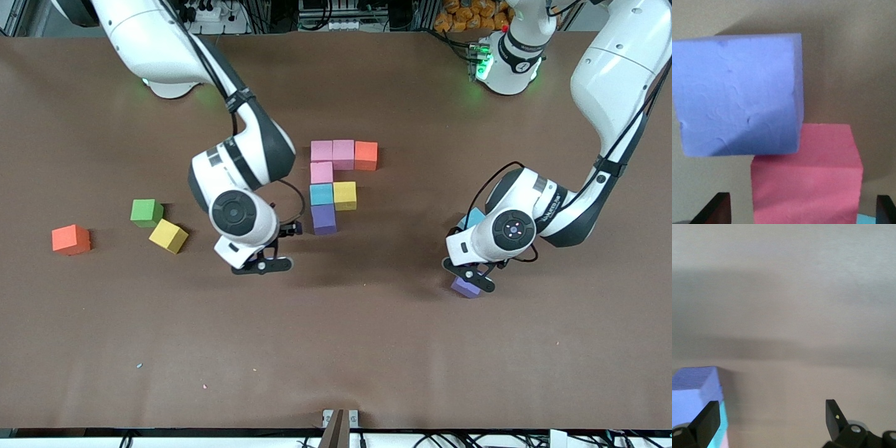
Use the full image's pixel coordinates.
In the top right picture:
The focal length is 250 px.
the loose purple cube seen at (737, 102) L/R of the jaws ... left
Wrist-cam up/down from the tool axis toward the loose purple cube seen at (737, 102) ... up
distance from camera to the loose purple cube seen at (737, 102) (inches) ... 4.7
